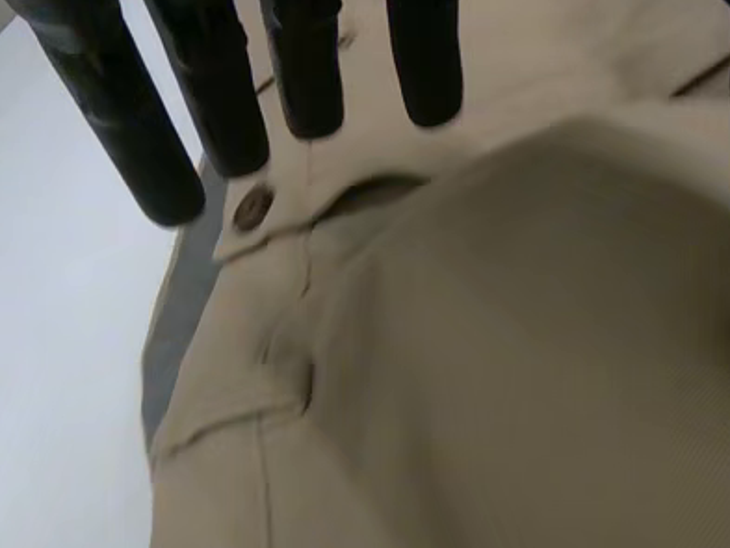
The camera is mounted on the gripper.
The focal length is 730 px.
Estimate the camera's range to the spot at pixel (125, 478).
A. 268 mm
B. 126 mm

A

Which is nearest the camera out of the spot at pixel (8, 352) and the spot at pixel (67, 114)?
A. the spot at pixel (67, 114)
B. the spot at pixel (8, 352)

B

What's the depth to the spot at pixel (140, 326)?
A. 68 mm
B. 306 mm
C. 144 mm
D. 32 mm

B

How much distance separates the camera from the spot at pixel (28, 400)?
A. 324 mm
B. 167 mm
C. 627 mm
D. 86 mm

A

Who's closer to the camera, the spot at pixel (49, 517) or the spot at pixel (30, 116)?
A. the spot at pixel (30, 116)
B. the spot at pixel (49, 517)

B

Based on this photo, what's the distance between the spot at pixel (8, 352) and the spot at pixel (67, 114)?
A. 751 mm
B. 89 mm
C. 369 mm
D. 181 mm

D

